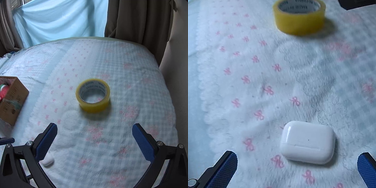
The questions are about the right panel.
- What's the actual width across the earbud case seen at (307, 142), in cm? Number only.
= 5.5
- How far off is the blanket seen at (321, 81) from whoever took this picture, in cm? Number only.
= 17.8
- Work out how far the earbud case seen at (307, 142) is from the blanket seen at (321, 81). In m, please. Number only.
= 0.082
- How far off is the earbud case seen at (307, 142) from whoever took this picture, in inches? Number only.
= 5.4
